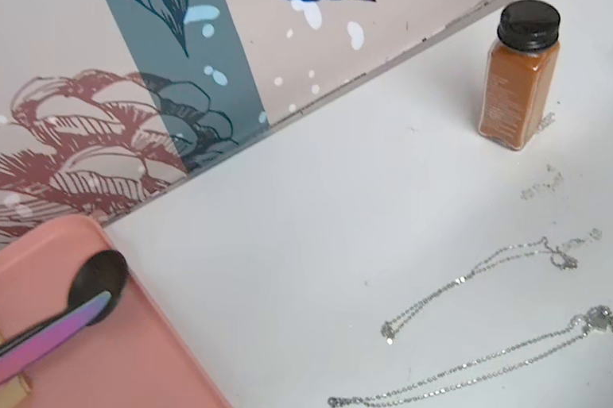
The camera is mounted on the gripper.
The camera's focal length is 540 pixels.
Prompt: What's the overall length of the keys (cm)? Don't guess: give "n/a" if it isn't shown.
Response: n/a

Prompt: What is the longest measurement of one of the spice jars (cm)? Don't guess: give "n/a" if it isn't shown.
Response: Approximately 10.9cm

